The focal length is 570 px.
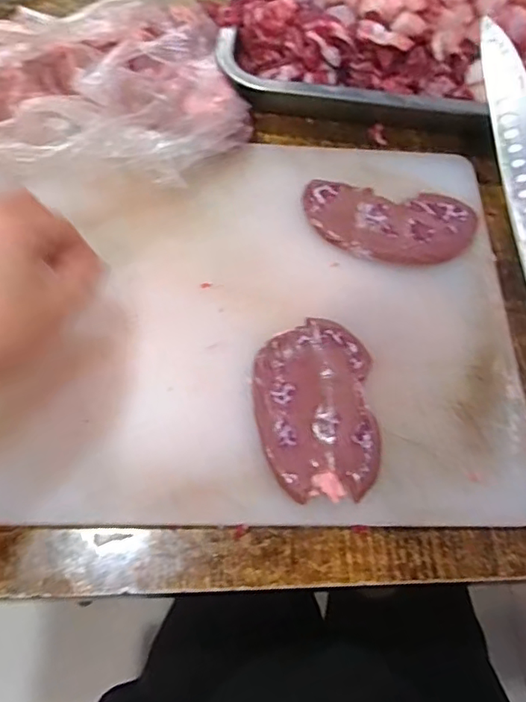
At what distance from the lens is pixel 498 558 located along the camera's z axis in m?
0.341

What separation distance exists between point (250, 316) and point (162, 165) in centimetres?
12.4

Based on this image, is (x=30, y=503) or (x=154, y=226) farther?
(x=154, y=226)

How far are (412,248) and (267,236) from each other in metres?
0.107

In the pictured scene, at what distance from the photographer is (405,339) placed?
1.261 feet

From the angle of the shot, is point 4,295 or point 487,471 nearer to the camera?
point 4,295

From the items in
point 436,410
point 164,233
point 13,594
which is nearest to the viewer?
point 13,594

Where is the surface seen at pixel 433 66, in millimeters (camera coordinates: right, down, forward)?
(138, -231, 455)

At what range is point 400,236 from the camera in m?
0.417

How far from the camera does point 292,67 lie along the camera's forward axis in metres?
0.446

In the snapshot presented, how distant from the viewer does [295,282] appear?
1.309ft

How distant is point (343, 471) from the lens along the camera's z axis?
338mm

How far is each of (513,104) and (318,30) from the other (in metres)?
0.171

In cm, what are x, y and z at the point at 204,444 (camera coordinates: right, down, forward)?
(-3.5, 5.6, 34.5)

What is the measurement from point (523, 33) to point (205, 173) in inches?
11.12

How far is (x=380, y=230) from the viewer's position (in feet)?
1.371

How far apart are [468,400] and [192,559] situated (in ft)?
0.648

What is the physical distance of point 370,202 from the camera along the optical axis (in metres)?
0.427

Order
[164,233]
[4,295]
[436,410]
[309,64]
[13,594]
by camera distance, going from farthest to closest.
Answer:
[309,64], [164,233], [436,410], [13,594], [4,295]

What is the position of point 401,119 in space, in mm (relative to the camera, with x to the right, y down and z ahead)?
(119, -199, 484)

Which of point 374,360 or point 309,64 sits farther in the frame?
point 309,64

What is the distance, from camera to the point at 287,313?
0.386 metres

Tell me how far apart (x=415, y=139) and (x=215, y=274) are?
229 mm
